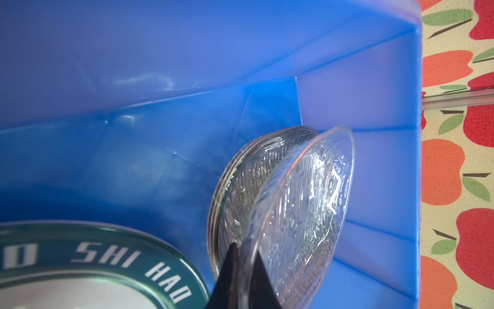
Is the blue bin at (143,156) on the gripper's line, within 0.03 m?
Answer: No.
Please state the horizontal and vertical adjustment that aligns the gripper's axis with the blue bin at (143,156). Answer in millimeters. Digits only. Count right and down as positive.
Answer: -56, -41
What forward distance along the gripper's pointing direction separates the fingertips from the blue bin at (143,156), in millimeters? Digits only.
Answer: 26
